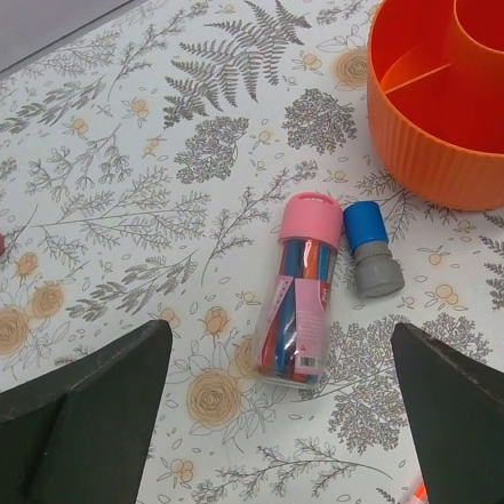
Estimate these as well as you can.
- Is the blue cap at (364, 217) inside 10 inches of the manipulator's finger tips? Reply YES or NO.
- YES.
- How far does the arm still need to advance before the fingertips are even with the orange cup at (468, 132)? Tell me briefly.
- The orange cup at (468, 132): 6.9 inches.
- Estimate how far the orange cup at (468, 132) sits to the left or right of the gripper tips. Tell me briefly.
- 4.7 inches right, more or less.
